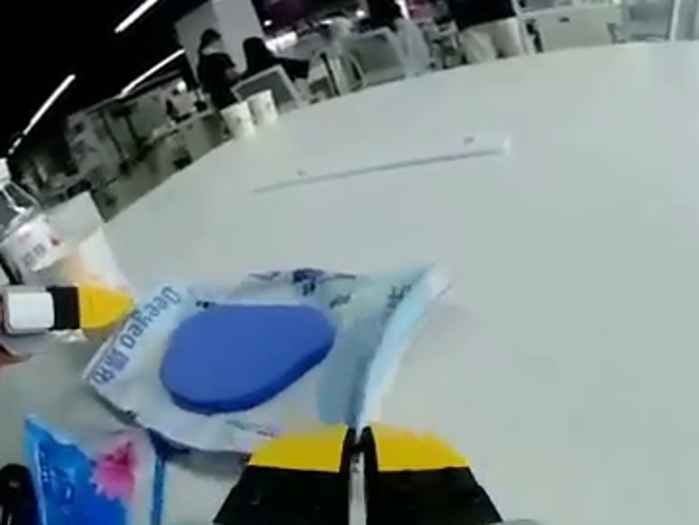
Q: Could you check if the surface at [411, 185] is closer to the camera than 20 centimeters?
A: no
Q: If you measured from the camera, how much farther would the surface at [355, 144] be than the surface at [107, 438] in cm? Leave out the unit.
A: 33.1
Q: What's the depth to the surface at [206, 357] in cm? Leave out the unit.
A: 20.4
Q: Which is closest to the camera between the surface at [314, 173] and the surface at [475, 31]?
A: surface at [314, 173]
Q: What distance separates the surface at [622, 365] from the camera in cm? Leave out the unit.
A: 12.6
